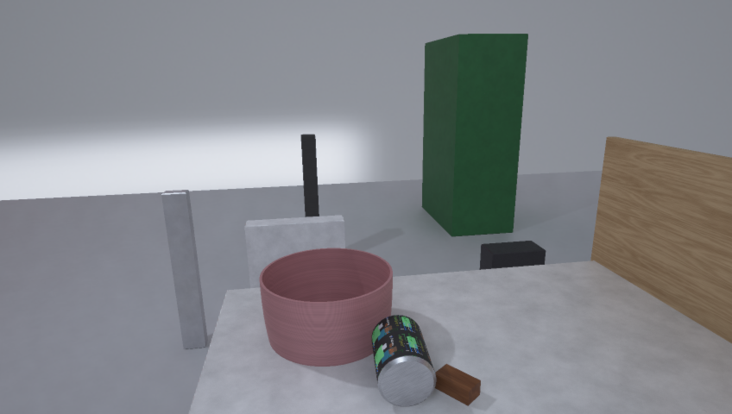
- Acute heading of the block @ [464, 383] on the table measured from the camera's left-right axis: 44 degrees
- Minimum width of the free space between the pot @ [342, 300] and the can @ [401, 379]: 6 mm
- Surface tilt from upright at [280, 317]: 2 degrees
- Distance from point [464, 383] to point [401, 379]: 88 mm
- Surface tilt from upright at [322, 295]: 7 degrees
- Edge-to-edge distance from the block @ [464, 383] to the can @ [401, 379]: 7 mm
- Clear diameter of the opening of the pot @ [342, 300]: 203 mm
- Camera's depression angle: 16 degrees
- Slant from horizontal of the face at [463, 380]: 0 degrees
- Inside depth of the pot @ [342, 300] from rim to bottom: 101 mm
